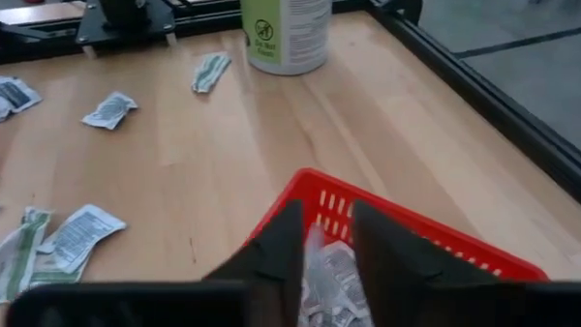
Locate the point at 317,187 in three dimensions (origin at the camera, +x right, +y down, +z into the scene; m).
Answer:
(0.019, 0.017, 0.229)

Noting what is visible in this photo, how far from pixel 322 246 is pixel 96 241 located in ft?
0.572

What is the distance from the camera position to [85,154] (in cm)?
31.2

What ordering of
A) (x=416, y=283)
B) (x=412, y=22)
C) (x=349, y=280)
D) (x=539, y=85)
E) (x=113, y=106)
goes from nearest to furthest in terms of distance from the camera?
1. (x=416, y=283)
2. (x=349, y=280)
3. (x=113, y=106)
4. (x=412, y=22)
5. (x=539, y=85)

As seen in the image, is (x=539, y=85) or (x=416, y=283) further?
(x=539, y=85)

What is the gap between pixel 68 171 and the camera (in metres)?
0.296

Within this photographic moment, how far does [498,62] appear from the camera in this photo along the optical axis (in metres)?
2.037

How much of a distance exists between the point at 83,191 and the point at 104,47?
26.3cm

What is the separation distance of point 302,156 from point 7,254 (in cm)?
24.4

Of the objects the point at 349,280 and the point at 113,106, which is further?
the point at 113,106

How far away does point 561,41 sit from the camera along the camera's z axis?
7.334ft

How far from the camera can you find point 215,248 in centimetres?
24.6

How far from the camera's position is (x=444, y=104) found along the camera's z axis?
0.368 m

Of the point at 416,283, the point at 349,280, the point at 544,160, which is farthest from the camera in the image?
the point at 544,160

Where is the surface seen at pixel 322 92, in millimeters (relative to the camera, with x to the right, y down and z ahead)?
(39, -86, 382)

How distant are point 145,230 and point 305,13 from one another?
27.1 cm

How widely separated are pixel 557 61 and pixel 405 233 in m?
2.716

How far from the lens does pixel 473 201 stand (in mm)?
281

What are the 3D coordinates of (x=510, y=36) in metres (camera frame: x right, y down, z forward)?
(1.602, -0.926, 2.258)

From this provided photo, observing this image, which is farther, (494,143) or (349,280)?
(494,143)

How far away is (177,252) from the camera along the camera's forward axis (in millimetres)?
243

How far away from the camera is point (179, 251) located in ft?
0.798

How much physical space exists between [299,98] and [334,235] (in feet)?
0.616
